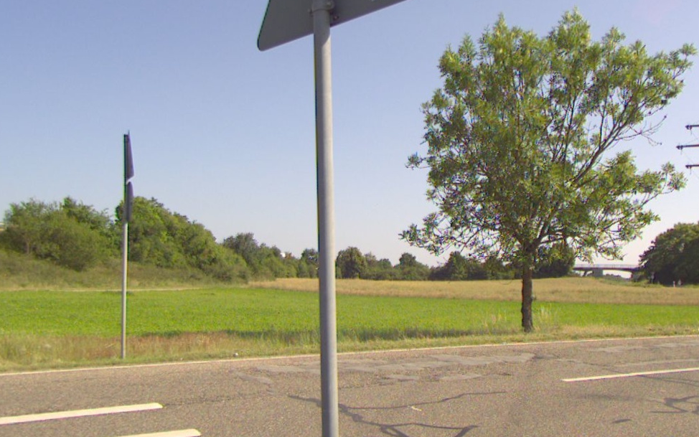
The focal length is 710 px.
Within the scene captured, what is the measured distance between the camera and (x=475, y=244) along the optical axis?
55.1ft

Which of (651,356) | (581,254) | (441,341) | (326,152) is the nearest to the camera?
(326,152)

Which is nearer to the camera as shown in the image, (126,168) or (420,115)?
(126,168)

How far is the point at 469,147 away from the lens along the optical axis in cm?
1541

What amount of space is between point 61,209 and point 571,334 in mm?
57295

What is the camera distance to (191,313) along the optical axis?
72.6ft

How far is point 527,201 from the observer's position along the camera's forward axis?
15.7 meters

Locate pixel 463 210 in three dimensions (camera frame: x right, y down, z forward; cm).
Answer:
(277, -18, 1723)

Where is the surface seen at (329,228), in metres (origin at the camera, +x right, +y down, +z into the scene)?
(-0.07, 0.04, 2.71)

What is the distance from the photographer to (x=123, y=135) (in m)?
11.0

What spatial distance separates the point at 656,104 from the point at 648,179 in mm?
1737

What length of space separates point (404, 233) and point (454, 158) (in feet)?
8.37

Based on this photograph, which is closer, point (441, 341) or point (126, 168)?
point (126, 168)

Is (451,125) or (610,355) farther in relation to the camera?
(451,125)

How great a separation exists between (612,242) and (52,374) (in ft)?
41.0

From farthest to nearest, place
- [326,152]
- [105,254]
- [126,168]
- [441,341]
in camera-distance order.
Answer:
[105,254] → [441,341] → [126,168] → [326,152]

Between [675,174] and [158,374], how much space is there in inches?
514

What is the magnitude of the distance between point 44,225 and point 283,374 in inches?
2255

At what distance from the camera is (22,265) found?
5362cm

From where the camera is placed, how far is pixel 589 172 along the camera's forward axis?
1696 centimetres

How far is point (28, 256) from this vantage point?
56050 millimetres

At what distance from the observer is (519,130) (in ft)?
49.2

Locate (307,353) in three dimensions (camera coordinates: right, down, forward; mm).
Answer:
(-617, 1900, 10282)
